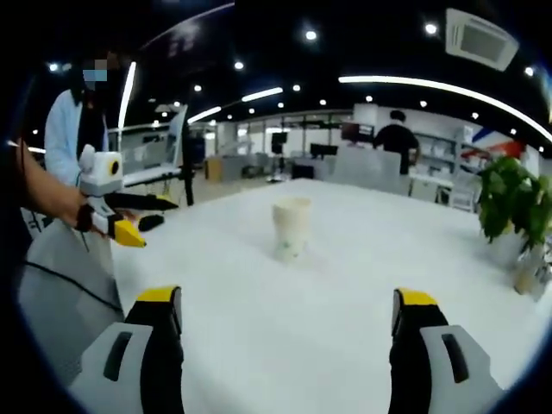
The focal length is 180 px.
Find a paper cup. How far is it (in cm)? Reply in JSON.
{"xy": [290, 211], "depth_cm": 30.3}
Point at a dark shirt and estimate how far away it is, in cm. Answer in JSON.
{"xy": [398, 138], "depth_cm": 185.1}
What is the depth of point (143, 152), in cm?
464.9
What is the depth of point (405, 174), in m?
2.075
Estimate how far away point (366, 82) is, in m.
3.287
